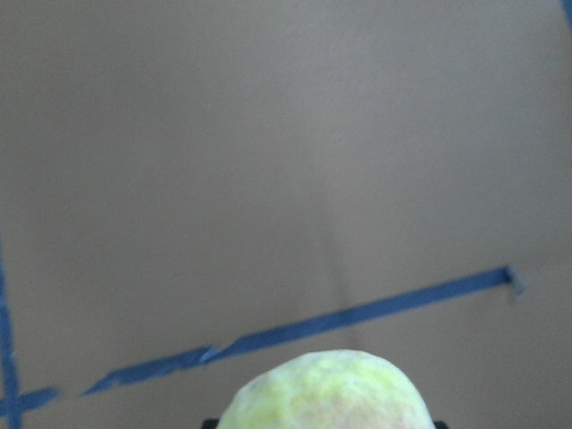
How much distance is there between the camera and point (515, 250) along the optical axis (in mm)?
251

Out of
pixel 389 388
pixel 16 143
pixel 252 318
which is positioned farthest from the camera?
pixel 16 143

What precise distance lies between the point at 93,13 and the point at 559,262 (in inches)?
13.57

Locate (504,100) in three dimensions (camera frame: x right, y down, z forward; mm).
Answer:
(140, -73, 266)

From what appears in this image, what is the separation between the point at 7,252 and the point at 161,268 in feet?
0.329

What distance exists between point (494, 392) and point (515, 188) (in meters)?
0.123

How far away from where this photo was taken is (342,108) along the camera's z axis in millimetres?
268

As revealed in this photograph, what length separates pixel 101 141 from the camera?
0.271 meters

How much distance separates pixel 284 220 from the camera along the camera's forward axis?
25.9cm

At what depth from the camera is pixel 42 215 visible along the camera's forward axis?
26.5 centimetres

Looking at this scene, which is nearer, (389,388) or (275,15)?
(389,388)

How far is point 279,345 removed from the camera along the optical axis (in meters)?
0.248

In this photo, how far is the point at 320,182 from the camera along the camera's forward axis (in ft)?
0.858

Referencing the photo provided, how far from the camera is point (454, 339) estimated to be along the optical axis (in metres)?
0.245

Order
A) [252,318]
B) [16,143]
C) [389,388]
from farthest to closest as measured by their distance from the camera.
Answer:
[16,143] > [252,318] > [389,388]

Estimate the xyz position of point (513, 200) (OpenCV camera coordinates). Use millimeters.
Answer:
(140, -8, 256)

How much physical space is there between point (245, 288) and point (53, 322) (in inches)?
4.75

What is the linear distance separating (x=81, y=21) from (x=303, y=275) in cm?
23.1

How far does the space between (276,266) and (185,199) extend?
0.072 meters

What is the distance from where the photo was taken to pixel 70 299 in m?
0.256

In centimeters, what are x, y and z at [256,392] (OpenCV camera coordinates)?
(-1.1, 6.3, 14.5)

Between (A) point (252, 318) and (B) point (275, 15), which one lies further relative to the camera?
(B) point (275, 15)

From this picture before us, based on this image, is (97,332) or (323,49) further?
(323,49)
